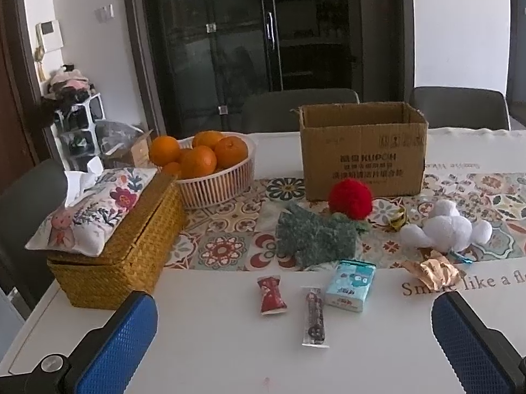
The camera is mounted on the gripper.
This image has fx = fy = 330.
Operator: how wide would u say the red pom-pom ball is
Robot: 2.9 in
Operator: Which is nearest the camera out of the white plush toy and the red pom-pom ball?
Robot: the white plush toy
Operator: Find the real distance, not the image one, between the red pom-pom ball near (350,199) and the floral tissue pouch near (80,228).
Robot: 16.3 in
Operator: distance the wicker box near (131,262) and the white plush toy near (447,231)
Robot: 18.0 in
